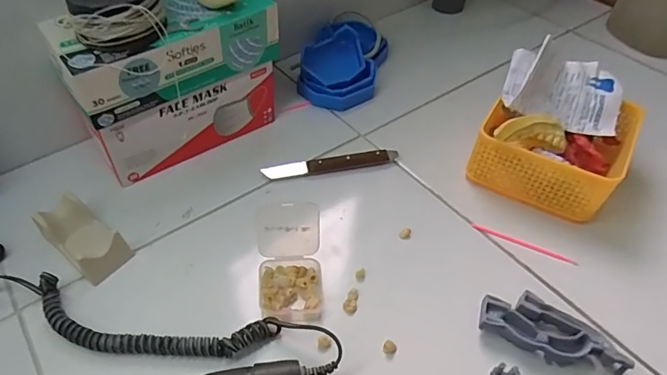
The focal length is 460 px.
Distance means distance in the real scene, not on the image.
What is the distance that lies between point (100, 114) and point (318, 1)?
34.9cm

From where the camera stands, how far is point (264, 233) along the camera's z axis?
403mm

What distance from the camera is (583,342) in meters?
0.381

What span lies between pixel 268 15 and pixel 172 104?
130 mm

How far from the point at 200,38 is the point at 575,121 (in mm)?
378

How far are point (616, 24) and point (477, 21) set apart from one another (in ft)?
0.591

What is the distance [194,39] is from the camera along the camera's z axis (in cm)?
42.2

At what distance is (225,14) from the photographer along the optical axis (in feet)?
1.467

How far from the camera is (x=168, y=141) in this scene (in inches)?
18.81

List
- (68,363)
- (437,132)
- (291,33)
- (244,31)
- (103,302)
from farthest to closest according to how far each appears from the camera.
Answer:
(291,33)
(437,132)
(244,31)
(103,302)
(68,363)

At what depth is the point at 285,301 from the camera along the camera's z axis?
39.6cm

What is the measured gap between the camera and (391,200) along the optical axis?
0.493 meters

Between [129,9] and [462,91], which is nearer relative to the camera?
[129,9]

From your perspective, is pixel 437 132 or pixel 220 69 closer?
pixel 220 69

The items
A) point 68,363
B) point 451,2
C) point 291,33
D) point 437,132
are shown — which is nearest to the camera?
point 68,363

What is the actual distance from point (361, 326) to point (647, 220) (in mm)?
322

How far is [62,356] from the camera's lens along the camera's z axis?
358 mm

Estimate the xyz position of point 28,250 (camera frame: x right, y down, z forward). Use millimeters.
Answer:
(-296, 60, 415)

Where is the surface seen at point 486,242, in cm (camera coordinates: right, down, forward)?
(14.2, 5.3, 45.7)

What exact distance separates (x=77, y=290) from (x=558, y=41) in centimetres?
70.3

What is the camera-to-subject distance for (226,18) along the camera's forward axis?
0.444 meters

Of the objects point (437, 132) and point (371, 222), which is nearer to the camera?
point (371, 222)

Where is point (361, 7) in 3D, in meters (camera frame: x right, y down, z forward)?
(0.036, -0.255, 0.689)
